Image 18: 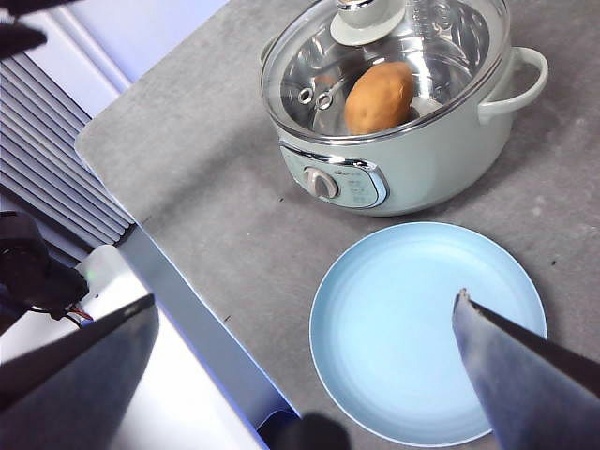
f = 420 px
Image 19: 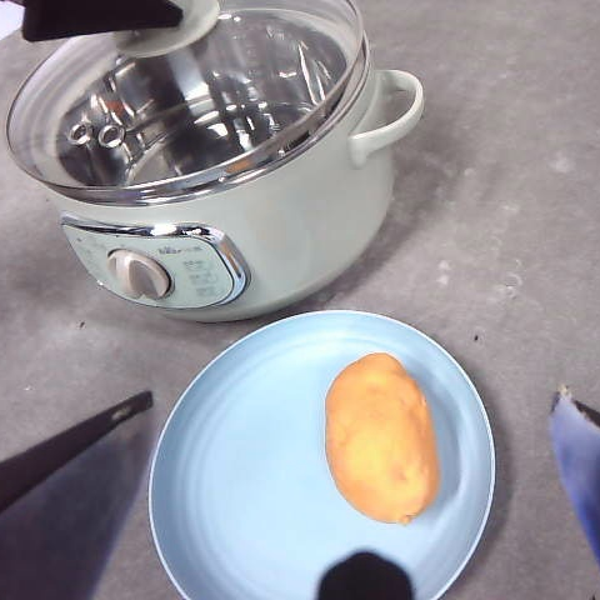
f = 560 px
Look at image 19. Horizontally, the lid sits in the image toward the left.
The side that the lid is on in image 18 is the right.
